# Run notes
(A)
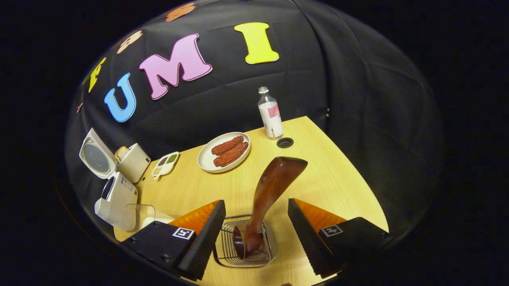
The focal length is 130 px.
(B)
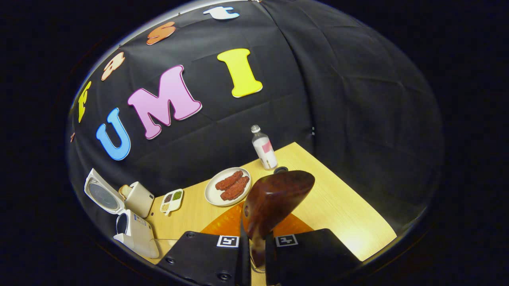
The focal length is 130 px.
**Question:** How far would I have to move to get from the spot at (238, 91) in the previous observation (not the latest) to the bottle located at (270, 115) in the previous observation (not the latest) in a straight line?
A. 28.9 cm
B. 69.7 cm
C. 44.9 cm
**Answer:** A

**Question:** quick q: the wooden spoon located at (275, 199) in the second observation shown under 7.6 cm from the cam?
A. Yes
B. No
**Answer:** A

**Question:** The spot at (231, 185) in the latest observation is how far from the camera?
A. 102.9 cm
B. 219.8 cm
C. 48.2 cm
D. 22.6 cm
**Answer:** C

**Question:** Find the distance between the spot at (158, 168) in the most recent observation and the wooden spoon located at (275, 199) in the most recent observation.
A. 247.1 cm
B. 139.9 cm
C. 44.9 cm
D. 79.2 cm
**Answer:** D

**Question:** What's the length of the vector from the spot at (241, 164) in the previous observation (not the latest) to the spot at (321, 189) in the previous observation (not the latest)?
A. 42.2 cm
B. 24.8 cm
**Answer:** B

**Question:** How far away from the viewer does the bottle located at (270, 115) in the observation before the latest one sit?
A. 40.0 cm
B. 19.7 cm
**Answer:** A

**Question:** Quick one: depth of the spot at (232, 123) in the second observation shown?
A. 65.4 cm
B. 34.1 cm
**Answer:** A

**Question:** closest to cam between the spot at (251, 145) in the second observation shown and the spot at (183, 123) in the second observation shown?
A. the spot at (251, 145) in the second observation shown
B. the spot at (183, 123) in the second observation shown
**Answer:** B

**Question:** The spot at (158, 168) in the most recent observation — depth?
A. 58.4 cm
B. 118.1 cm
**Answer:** A

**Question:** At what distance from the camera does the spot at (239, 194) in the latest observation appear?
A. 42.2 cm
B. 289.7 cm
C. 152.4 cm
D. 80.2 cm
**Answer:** A

